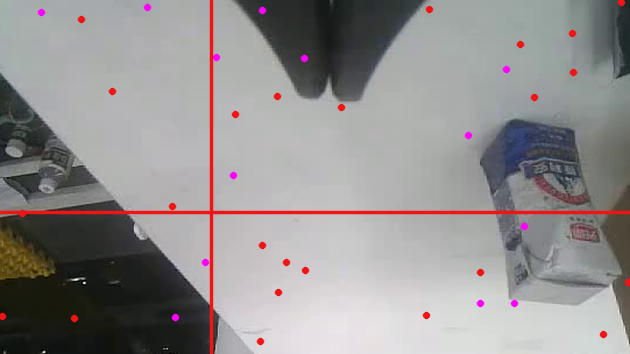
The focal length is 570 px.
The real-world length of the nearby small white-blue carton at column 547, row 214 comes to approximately 110 mm.
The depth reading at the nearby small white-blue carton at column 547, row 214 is 315 mm.
